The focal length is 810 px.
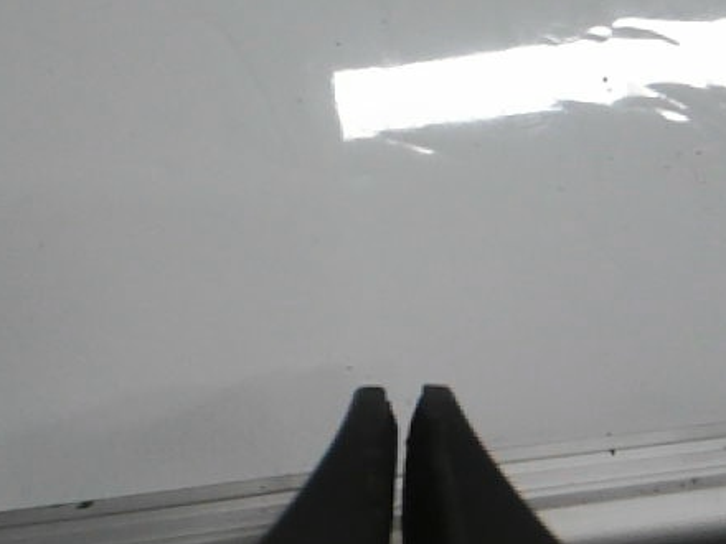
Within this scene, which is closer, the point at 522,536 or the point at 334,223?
the point at 522,536

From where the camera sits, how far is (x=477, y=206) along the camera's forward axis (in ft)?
0.76

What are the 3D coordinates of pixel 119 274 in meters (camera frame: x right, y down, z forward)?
(-0.065, 0.000, 0.223)

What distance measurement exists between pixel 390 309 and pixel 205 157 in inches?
2.62

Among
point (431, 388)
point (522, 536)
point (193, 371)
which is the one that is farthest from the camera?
point (193, 371)

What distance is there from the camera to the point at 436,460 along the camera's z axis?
0.09 metres

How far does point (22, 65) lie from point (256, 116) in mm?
65

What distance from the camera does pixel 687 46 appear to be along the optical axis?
0.24 meters

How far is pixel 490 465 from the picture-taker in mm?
90

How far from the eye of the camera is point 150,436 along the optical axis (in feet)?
0.73

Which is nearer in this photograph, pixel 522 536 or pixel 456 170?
pixel 522 536

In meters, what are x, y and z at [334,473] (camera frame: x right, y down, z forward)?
(-0.003, 0.022, 0.090)

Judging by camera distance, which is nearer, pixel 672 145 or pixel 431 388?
pixel 431 388

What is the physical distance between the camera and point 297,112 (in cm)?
23.0

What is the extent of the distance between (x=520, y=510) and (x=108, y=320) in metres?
0.16

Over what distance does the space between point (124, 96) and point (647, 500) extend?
17.5cm

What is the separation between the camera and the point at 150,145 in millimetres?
227

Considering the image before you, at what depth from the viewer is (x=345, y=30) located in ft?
0.76

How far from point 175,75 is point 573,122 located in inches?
4.55

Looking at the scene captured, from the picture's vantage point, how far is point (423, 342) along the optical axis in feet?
0.74

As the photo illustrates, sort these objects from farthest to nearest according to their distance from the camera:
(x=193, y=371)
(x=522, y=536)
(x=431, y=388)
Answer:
(x=193, y=371)
(x=431, y=388)
(x=522, y=536)

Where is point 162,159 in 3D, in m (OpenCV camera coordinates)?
(-0.055, -0.031, 0.227)

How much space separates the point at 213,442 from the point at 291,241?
57 mm
